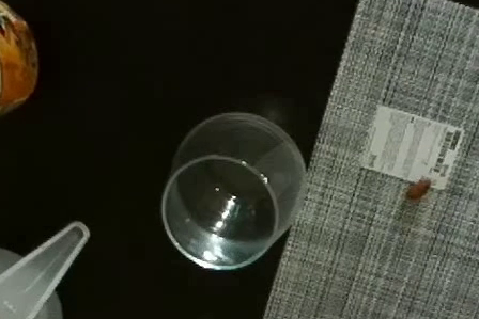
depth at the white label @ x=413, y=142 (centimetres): 54.3
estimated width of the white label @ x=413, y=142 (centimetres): 6.2
